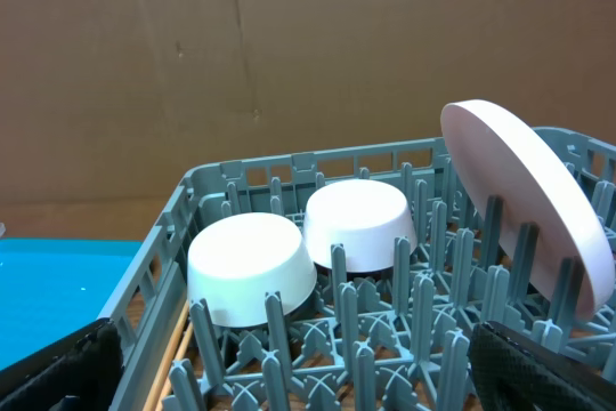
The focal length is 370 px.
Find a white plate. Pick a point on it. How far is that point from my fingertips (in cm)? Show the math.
Where the fingertips would meet: pixel (294, 340), depth ≈ 9.5 cm
White plate: pixel (512, 169), depth ≈ 23.4 cm
Ahead = object depth − fingertip depth = 23.4 − 9.5 = 13.9 cm
Right of the fingertips ≈ 13.8 cm
Down from the fingertips ≈ -5.7 cm
Straight-line distance = √(ahead² + right² + down²) = √(13.9² + 13.8² + (-5.7)²) = 20.4 cm
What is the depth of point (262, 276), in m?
0.288
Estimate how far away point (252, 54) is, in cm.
55.5
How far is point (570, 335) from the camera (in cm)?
29.2
